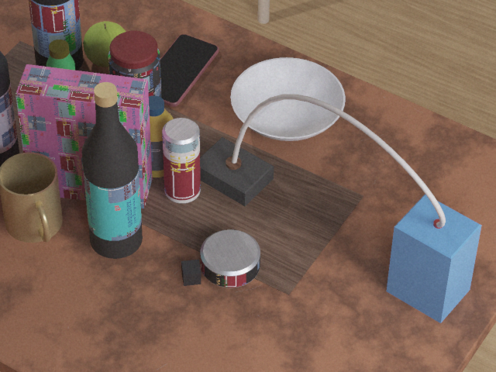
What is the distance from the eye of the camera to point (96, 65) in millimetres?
2600

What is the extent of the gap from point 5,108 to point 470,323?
28.83 inches

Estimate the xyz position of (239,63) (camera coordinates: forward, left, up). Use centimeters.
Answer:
(260.8, 1.3, 19.6)

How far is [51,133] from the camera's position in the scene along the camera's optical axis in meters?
2.310

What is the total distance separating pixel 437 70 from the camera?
3883mm

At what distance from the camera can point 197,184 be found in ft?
7.836

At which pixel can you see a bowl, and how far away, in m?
[287,112], 2.530 m

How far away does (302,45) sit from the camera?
154.98 inches

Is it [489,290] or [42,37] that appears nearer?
[489,290]

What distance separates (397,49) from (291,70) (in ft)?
4.625

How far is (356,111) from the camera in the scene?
2539 millimetres

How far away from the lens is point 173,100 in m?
2.538

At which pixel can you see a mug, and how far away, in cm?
[36,208], 228.5 cm

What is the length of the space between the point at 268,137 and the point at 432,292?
38.5cm

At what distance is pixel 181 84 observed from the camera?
2.562 metres

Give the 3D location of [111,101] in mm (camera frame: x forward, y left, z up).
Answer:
(2135, 179, 110)

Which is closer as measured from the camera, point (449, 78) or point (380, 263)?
point (380, 263)

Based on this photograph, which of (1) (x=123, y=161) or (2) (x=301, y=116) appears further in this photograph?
(2) (x=301, y=116)

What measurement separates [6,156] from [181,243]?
0.301 m
